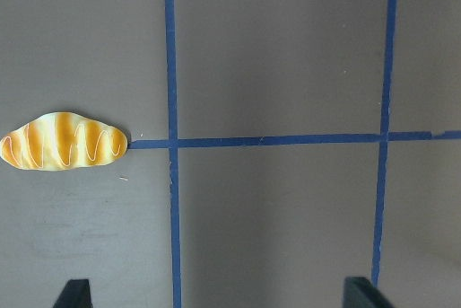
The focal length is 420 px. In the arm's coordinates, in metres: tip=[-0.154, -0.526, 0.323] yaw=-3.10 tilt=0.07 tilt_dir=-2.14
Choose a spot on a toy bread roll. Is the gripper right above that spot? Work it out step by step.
Toy bread roll: at (62, 143)
Where the gripper would land: (192, 177)
Error right in the picture ~ -0.137 m
Error up in the picture ~ 0.042 m
Picture right, in the arm's axes = (cos(yaw), sin(yaw)) = (cos(-3.10), sin(-3.10)) = (-0.999, -0.042)
Picture up, in the arm's axes = (-sin(yaw), cos(yaw)) = (0.042, -0.999)
Move = error right * picture right + error up * picture up = -0.137 * (-0.999, -0.042) + 0.042 * (0.042, -0.999) = (0.139, -0.036) m
Target = tip + move = (-0.154, -0.526) + (0.139, -0.036) = (-0.015, -0.562) m
Length of the move = sqrt(0.139**2 + (-0.036)**2) = 0.144 m
Lined up (within 0.02 m)? 0.144 >= 0.02, so no
